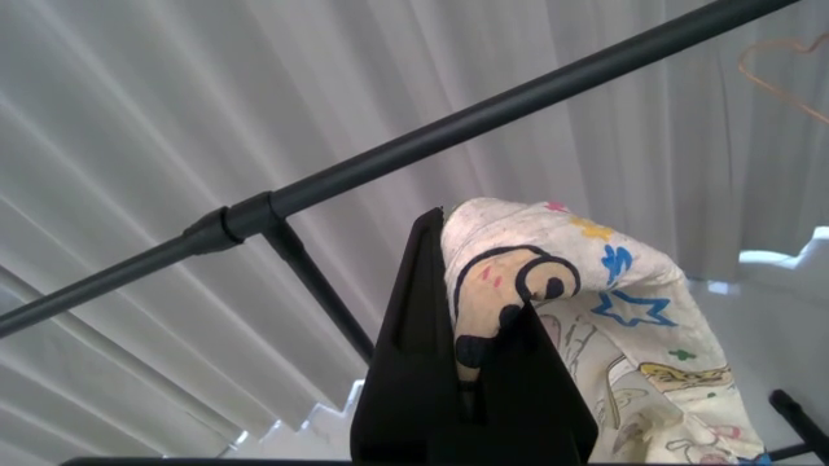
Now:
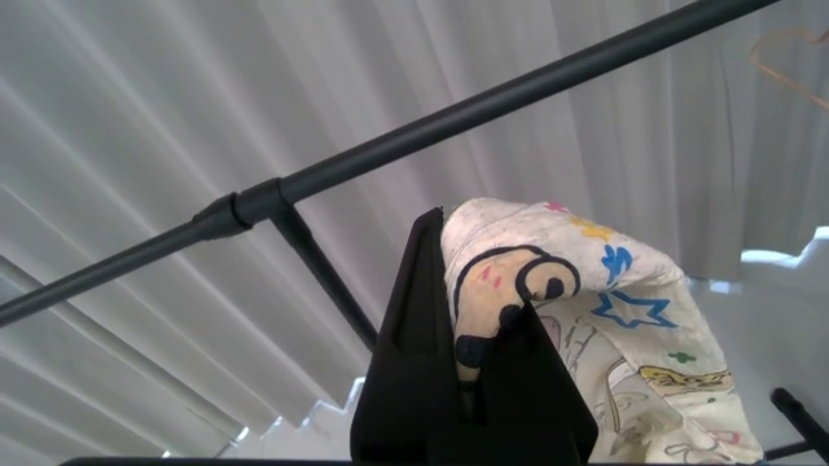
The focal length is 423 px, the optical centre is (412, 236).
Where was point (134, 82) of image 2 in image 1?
[131, 89]
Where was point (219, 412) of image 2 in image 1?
[219, 417]
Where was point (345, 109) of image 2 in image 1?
[342, 114]
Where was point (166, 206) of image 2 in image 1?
[164, 213]
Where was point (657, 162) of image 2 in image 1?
[655, 164]
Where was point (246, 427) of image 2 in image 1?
[245, 431]
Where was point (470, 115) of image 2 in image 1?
[467, 128]
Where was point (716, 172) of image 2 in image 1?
[714, 174]
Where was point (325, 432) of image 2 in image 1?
[325, 435]
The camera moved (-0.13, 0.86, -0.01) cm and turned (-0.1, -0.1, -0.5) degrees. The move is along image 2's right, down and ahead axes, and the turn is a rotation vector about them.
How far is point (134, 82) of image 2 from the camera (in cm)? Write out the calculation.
In image 1: (131, 89)
Lens distortion: small
Corrected for the turn = (131, 89) rotated by (0.1, 0.1, 0.5) degrees = (133, 86)
Parallax in y = 86 - 82 = 4 px, too small to triangulate
Depth ≈ 81.0 cm
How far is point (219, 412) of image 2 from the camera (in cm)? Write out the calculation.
In image 1: (219, 417)
Lens distortion: small
Corrected for the turn = (219, 417) rotated by (0.1, 0.1, 0.5) degrees = (218, 414)
Parallax in y = 414 - 412 = 2 px, too small to triangulate
Depth ≈ 150.8 cm
